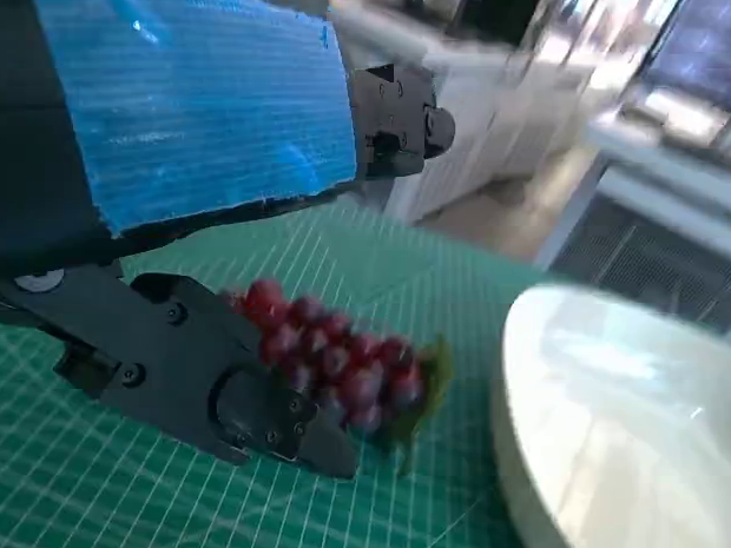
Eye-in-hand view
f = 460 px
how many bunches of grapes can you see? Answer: there's one bunch of grapes.
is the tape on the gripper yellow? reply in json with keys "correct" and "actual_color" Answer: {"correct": false, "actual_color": "blue"}
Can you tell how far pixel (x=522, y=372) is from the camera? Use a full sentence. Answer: Pixel (x=522, y=372) appears at a camera distance of 30.9 cm.
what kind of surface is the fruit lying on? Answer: it's lying on a green mat with a white grid printed on it.
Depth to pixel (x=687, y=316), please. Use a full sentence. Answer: From the viewpoint of this photo, pixel (x=687, y=316) is 135.8 cm away.
